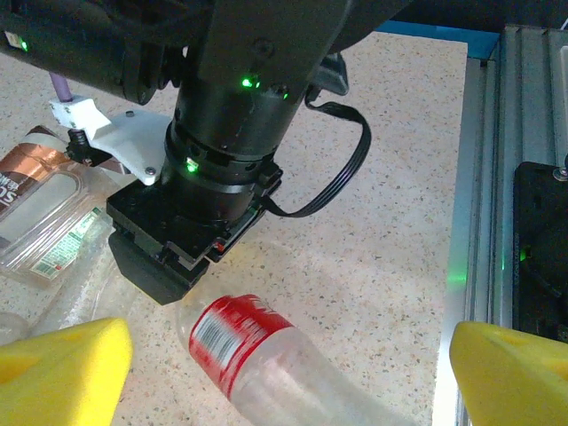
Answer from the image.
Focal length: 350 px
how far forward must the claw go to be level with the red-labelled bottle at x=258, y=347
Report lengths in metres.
0.079 metres
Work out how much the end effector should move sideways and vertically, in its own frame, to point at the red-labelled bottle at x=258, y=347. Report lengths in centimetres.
Left by 1.8 centimetres and down by 9.2 centimetres
